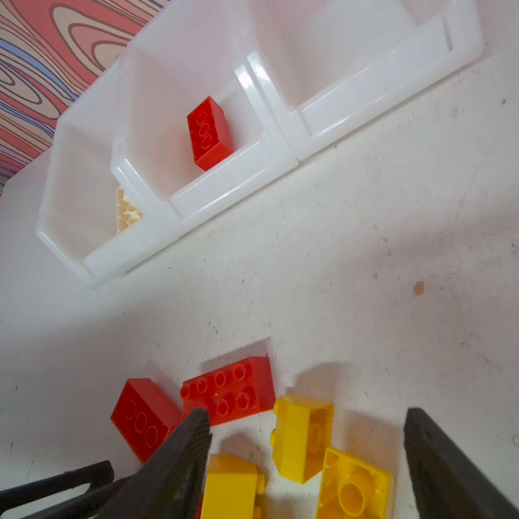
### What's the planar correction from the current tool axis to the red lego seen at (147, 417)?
11.0 centimetres to the left; 10.3 centimetres down

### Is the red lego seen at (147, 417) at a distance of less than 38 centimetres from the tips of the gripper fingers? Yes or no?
Yes

